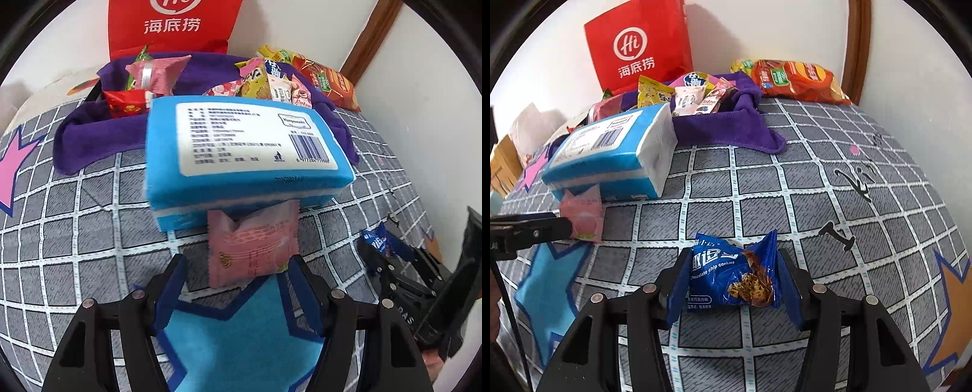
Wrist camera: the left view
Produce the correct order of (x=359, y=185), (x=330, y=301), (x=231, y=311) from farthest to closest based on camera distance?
(x=359, y=185) → (x=231, y=311) → (x=330, y=301)

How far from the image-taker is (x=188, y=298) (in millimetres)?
113

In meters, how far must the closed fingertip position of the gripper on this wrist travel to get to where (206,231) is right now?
0.030

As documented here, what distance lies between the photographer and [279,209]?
0.131 metres

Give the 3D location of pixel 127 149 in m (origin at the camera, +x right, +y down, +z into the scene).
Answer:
(-0.106, -0.058, 0.148)

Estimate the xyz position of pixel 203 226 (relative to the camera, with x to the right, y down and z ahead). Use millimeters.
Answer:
(-26, 12, 135)

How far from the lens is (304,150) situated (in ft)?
0.396

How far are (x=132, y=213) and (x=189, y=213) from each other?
0.054 m

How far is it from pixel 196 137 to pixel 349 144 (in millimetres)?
222

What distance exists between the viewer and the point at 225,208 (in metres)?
0.117

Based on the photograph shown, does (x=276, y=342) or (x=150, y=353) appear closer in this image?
(x=150, y=353)

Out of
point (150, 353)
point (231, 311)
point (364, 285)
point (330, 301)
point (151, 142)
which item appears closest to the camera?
point (150, 353)

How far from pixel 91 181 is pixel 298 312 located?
0.684ft

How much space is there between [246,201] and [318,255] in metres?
0.089

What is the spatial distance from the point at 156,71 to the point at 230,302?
22.0 cm

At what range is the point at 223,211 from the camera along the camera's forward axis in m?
0.121

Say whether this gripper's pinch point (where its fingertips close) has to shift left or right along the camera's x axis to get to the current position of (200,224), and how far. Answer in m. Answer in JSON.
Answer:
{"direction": "left", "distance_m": 0.026}

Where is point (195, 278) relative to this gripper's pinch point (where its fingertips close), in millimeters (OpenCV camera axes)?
(-30, 13, -10)

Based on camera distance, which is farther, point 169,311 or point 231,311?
point 231,311

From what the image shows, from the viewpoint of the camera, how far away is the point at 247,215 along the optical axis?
5.05 inches

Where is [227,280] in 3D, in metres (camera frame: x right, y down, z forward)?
(-0.007, 0.049, 0.122)

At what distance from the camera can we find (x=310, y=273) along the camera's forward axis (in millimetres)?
90

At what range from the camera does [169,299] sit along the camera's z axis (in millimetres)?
80

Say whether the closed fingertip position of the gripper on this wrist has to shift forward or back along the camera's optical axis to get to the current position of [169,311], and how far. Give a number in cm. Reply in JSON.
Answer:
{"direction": "back", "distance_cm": 5.4}

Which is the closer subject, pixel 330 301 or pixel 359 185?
pixel 330 301

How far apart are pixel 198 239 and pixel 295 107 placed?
14.3 cm

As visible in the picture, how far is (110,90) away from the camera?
164 millimetres
